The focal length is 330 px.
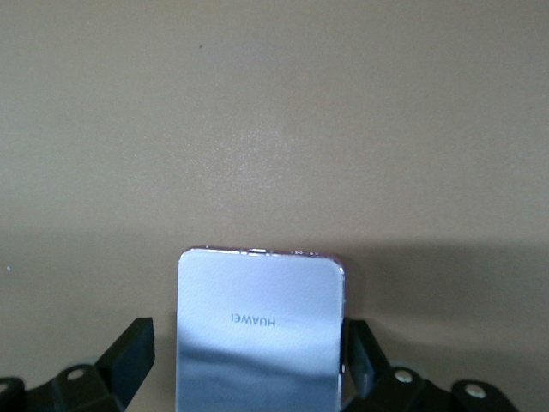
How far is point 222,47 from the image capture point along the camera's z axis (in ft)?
0.531

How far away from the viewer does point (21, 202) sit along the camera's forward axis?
182mm

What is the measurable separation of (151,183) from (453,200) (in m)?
0.142

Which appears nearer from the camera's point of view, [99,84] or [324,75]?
[324,75]

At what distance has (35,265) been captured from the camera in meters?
0.179

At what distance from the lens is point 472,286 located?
0.460 ft

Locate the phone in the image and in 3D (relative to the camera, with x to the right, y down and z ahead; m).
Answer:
(258, 339), at (-0.008, 0.056, 0.140)

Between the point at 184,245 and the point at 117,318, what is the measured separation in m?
0.054

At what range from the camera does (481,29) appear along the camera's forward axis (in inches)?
5.56

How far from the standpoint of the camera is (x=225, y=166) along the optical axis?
0.161 meters

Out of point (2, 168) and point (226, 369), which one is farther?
point (2, 168)

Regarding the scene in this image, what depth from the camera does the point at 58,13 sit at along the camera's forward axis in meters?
0.179

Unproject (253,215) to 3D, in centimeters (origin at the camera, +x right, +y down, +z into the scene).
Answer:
(-1.1, 0.4, 15.8)

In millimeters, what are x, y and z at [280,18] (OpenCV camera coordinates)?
(2, -90, 157)

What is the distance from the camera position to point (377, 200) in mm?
148

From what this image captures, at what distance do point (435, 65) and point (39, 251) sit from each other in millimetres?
220

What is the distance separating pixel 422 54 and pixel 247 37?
81 mm
